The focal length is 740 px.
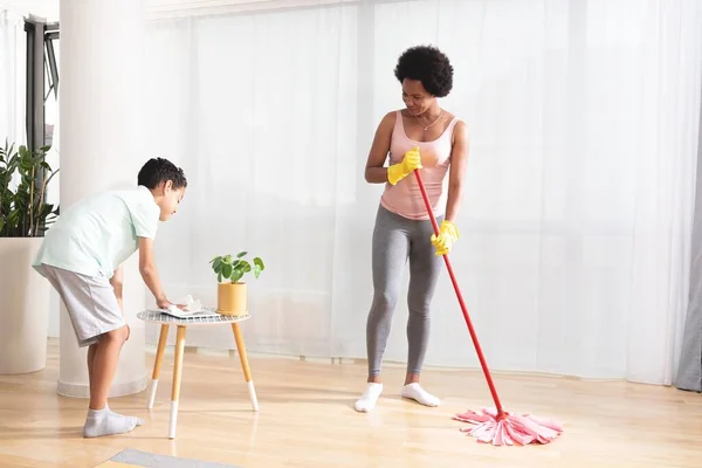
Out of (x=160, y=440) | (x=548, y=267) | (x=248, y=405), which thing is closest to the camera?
(x=160, y=440)

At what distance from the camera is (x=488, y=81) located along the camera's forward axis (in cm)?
332

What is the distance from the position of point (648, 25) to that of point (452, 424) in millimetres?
1862

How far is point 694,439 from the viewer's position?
2.41 m

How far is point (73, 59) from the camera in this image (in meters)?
2.83

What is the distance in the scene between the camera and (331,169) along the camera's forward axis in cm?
359

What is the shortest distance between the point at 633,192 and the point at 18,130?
3.32m

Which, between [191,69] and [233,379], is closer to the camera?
[233,379]

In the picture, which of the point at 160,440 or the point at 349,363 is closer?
the point at 160,440

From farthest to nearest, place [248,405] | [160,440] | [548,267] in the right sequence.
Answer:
[548,267] > [248,405] > [160,440]

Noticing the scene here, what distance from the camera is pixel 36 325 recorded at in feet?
11.0

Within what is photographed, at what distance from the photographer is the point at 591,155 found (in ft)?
10.6

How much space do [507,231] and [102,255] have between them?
1.79 meters

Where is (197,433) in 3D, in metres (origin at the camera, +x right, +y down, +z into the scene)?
(-0.50, 0.65, 2.41)

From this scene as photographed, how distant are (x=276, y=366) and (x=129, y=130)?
4.23ft

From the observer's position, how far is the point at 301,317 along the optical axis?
365 cm

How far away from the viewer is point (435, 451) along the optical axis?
2.26 metres

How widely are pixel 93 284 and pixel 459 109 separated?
1.84 meters

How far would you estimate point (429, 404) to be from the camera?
2.76 meters

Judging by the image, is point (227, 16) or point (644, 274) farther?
point (227, 16)

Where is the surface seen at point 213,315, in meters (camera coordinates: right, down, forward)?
(-0.45, 0.26, 2.41)

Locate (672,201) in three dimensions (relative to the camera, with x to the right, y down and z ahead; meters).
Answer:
(1.34, -0.13, 3.10)

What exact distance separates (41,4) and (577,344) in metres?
3.36
